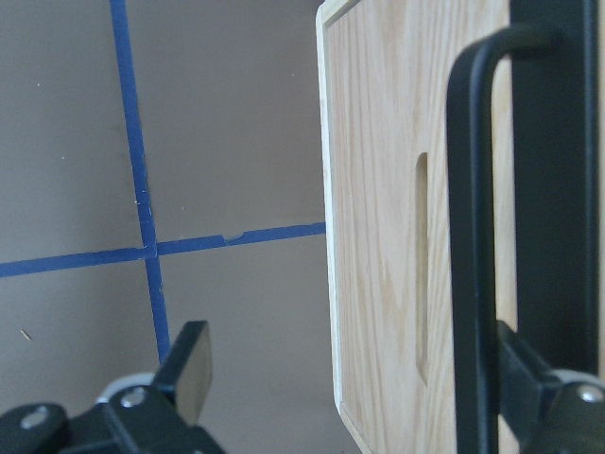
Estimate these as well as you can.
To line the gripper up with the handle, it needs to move 5 cm to the right.
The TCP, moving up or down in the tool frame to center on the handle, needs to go 10 cm up.
